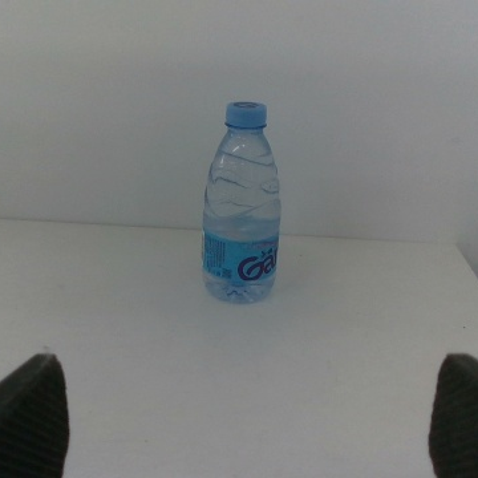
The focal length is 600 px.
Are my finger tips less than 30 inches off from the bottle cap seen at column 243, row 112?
yes

